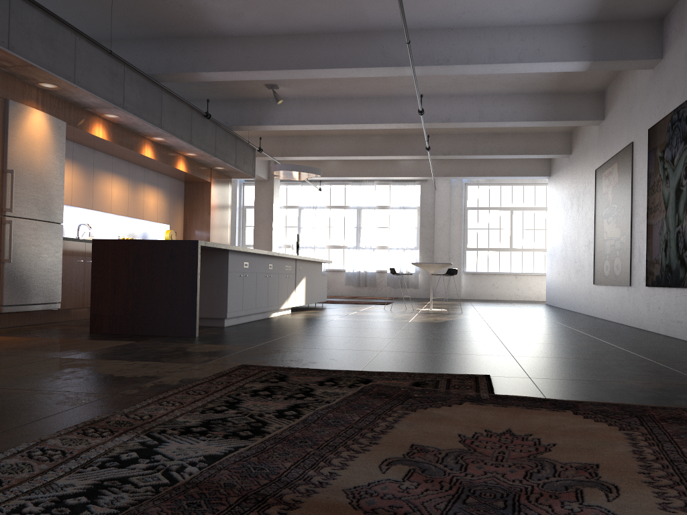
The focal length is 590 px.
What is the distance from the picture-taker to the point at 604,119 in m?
10.4

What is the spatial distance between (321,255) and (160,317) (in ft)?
45.1

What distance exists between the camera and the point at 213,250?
23.1ft

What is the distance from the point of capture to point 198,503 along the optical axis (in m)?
1.52

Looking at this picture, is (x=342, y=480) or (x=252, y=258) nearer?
(x=342, y=480)

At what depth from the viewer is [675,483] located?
70.4 inches

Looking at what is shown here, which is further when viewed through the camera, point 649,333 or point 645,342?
point 649,333

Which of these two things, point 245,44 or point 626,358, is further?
point 245,44

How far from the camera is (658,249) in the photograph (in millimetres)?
7517

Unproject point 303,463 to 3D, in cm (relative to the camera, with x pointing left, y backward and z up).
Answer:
(21, -190, -61)

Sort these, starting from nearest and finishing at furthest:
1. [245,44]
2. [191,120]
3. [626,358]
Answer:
[626,358]
[245,44]
[191,120]

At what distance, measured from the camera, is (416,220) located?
19.3 meters

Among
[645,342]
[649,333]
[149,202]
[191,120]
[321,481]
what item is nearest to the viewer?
[321,481]

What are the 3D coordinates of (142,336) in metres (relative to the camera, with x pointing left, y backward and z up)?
(2.20, -5.78, -0.65)

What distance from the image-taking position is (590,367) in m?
4.33

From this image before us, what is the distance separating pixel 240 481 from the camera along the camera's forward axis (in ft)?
5.54

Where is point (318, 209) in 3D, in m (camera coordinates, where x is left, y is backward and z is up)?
(1.68, -19.79, 2.03)

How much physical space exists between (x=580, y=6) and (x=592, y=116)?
3546 millimetres

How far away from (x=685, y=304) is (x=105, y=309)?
20.4 feet

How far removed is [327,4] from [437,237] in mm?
12317

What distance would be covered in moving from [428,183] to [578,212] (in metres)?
7.51

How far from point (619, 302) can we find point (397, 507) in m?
8.60

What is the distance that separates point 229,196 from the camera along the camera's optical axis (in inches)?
496
